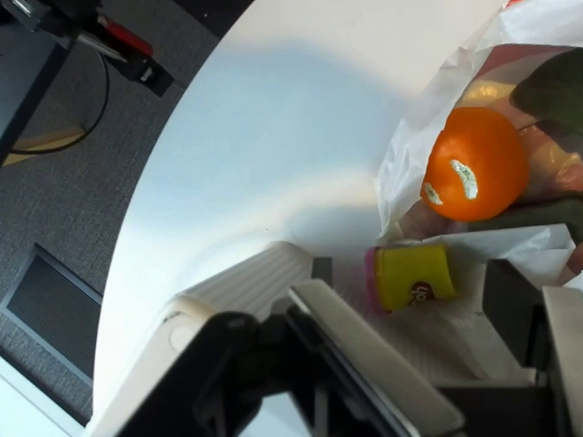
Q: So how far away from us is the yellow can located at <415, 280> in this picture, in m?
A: Looks like 0.289 meters.
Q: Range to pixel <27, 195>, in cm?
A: The camera is 135.2 centimeters from pixel <27, 195>.
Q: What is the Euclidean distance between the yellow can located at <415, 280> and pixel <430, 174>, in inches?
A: Just about 2.8 inches.
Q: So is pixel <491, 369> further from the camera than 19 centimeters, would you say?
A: yes
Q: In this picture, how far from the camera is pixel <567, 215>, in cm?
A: It's 27.1 centimeters away.
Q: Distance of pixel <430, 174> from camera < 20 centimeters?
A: no
